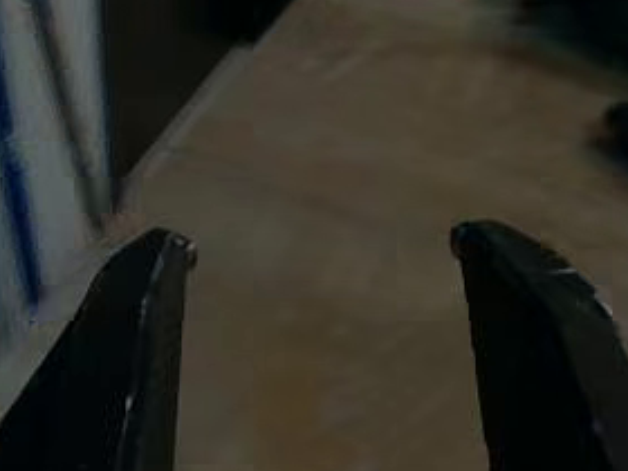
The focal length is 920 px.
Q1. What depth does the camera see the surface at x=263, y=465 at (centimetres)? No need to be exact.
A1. 20 centimetres

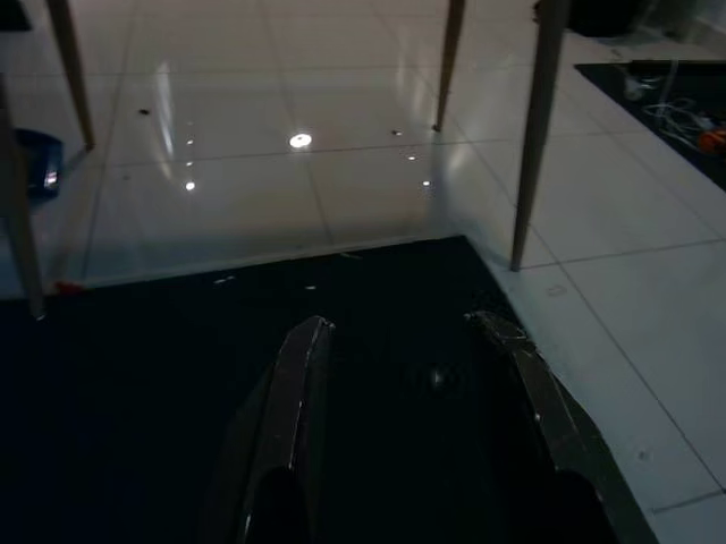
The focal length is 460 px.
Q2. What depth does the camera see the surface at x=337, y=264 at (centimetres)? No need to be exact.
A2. 114 centimetres

